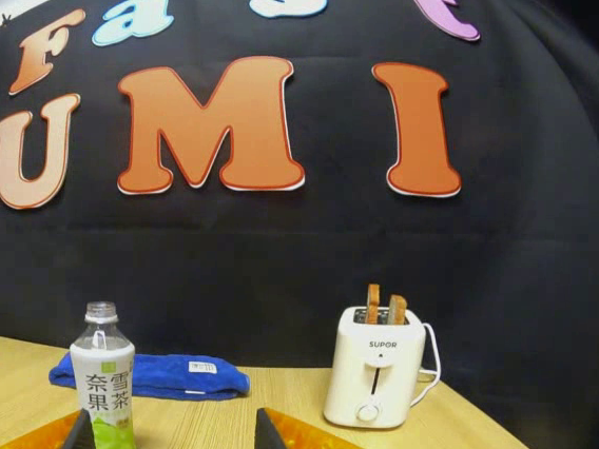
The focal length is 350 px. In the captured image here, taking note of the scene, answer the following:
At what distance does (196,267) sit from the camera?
0.578 m

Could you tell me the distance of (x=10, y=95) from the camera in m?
0.634

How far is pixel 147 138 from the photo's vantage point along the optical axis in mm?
589

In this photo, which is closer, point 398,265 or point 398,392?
point 398,392

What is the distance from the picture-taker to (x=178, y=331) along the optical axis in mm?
575

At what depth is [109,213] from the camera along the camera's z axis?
57.8 cm

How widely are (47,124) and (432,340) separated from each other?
97.7 cm

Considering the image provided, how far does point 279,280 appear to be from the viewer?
1.905 ft

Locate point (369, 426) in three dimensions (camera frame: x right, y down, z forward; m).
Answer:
(0.122, 0.287, 0.373)

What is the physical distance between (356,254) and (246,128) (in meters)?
0.313

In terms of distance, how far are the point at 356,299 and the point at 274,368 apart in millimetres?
218

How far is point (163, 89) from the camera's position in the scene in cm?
60.0

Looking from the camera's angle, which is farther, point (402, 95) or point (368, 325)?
point (402, 95)

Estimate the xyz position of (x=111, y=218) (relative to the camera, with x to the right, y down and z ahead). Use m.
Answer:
(-0.357, -0.020, 0.577)

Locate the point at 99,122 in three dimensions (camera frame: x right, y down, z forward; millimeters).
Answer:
(-397, -264, 599)

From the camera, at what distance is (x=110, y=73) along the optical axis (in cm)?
62.1

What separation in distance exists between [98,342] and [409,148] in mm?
578

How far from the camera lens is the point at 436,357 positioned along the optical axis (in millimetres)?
551

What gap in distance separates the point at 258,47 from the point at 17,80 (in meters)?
0.703

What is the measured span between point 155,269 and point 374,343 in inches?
16.33

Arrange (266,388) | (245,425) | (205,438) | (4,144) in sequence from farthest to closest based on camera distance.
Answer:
1. (4,144)
2. (266,388)
3. (245,425)
4. (205,438)

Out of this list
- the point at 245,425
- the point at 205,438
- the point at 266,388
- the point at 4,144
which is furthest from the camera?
the point at 4,144
